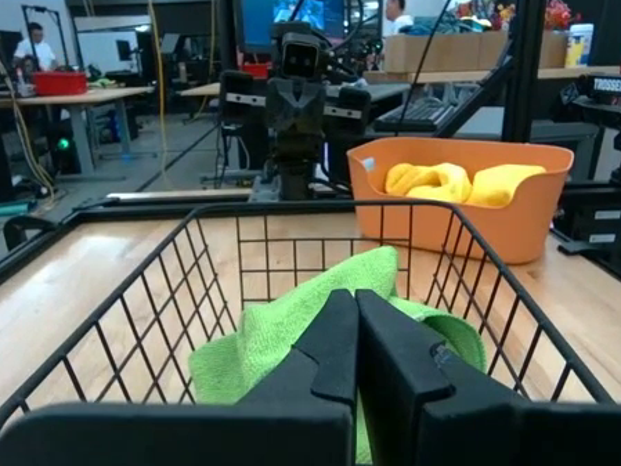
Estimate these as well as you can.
Where along the depth axis is the surface at (91, 24), counting from the camera? The depth is 522.2 cm.
Any idea how far the surface at (43, 462) is from the surface at (20, 140)? Roughly 580.6 cm.
Q: distance between the surface at (91, 24) and the surface at (401, 44)? The distance is about 420.2 cm.
Is the surface at (22, 216) or is the surface at (375, 313) the farther one from the camera? the surface at (22, 216)
Which of the surface at (361, 245) and the surface at (43, 462) is at the front, depth-wise? I'd say the surface at (43, 462).
Length of the straight line joining the surface at (375, 313) and the surface at (22, 216)? Roughly 77.7 cm.
What depth does the camera see the surface at (401, 44) at? Depth: 267.8 cm.
